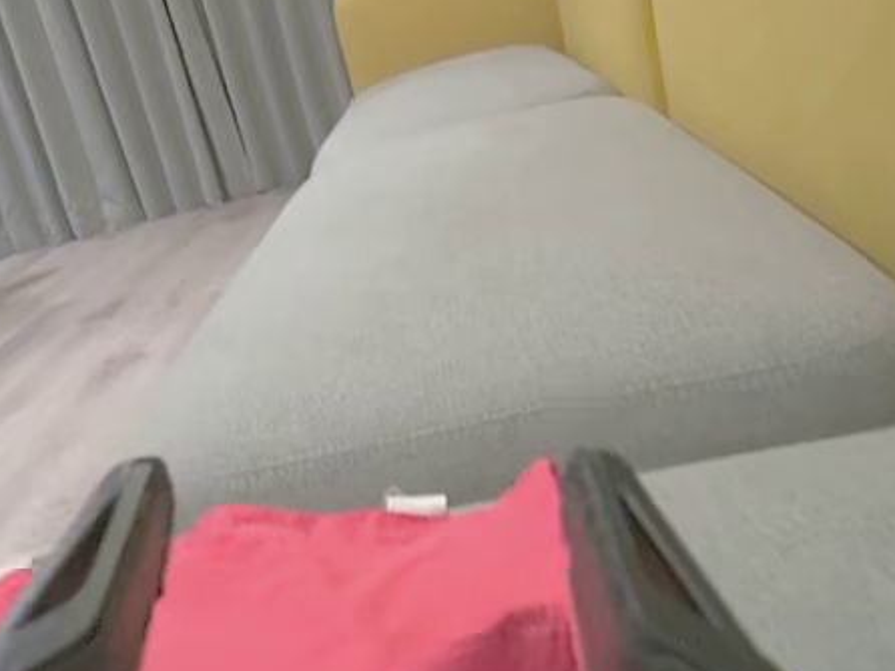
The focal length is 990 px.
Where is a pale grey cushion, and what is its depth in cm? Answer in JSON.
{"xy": [526, 290], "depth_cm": 68.6}
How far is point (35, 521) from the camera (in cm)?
145.6
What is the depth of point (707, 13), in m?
1.14
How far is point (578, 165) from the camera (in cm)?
101.8
